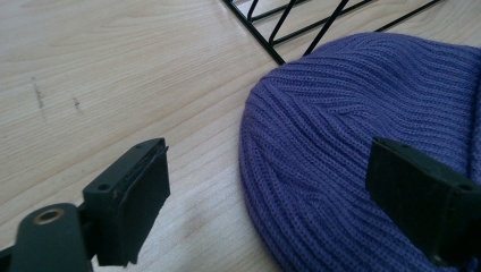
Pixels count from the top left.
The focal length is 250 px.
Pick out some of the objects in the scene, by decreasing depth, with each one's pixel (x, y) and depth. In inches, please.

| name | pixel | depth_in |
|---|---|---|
| black wire rack | [249, 19] | 8.1 |
| purple knit hat | [309, 126] | 5.6 |

